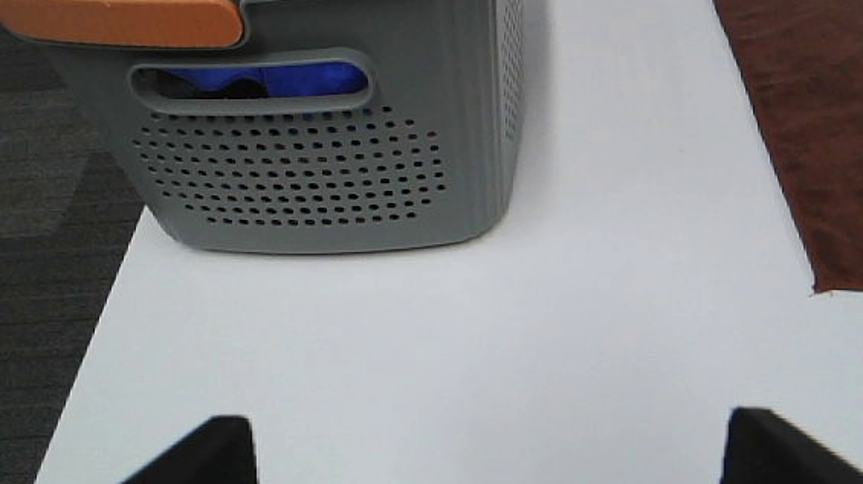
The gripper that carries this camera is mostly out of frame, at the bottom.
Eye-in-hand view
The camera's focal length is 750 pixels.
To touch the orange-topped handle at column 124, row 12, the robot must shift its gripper 0.155 meters to the left, 0.058 meters up and 0.254 meters forward.
